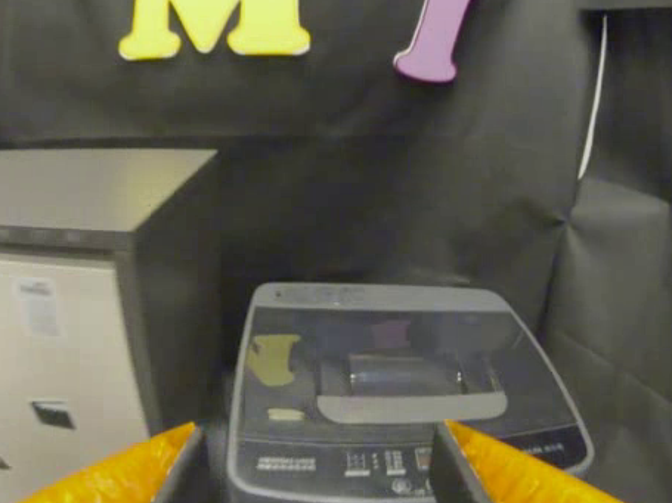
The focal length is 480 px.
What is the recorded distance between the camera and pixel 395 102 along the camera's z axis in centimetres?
82.8

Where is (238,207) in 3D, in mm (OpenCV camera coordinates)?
(-175, -92, 858)

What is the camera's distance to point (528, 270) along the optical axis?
0.945 meters

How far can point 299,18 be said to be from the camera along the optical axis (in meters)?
0.720

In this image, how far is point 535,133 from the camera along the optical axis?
33.31 inches

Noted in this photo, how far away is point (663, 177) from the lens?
0.765 metres

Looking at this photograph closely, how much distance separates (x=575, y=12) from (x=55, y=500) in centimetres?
105.0

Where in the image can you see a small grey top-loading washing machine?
[361, 465]

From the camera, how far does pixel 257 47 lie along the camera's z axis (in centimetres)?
73.1

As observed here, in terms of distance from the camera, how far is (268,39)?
28.63 inches

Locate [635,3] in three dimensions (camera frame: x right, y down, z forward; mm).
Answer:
(590, -563, 694)

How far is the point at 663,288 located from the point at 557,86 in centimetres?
49.7

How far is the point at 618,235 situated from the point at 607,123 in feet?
0.884

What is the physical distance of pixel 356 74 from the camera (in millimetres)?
788

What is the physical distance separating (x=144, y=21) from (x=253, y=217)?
0.447m
